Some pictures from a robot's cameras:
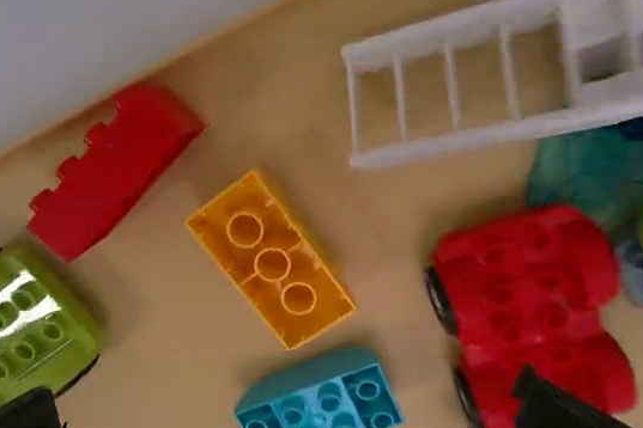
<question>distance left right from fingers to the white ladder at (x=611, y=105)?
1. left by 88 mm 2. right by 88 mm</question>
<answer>2</answer>
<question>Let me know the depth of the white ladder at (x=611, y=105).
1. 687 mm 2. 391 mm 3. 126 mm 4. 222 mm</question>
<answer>3</answer>
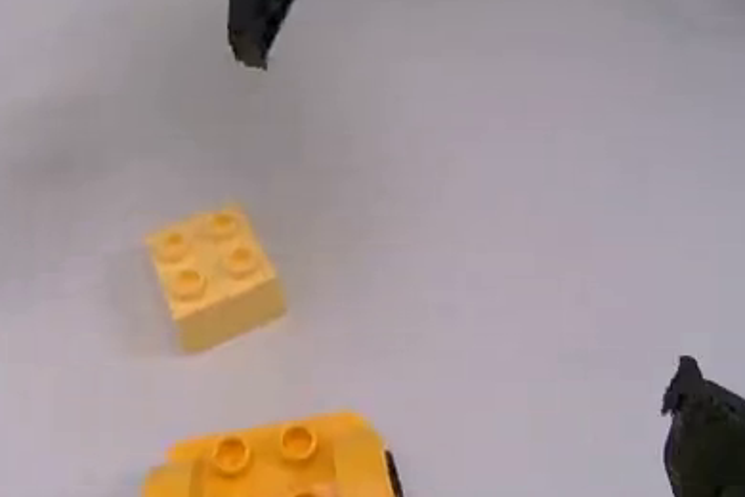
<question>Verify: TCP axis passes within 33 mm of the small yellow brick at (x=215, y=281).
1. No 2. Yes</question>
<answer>1</answer>
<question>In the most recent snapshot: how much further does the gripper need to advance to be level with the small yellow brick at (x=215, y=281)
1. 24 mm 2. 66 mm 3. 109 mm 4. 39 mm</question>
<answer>3</answer>
